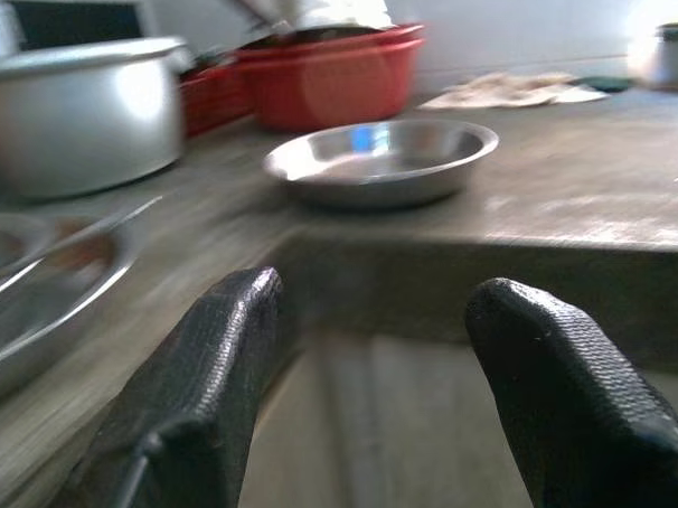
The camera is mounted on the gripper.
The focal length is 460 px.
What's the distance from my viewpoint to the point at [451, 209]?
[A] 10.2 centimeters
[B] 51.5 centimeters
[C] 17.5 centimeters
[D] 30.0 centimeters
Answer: [D]
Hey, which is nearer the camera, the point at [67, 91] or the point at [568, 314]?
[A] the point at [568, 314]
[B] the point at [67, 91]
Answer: [A]
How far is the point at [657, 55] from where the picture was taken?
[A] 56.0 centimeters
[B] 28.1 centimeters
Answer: [A]
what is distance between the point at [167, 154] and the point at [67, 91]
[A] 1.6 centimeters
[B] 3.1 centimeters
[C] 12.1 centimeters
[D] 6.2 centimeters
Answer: [C]
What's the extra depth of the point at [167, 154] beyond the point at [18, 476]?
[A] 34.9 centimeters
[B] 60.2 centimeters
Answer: [A]
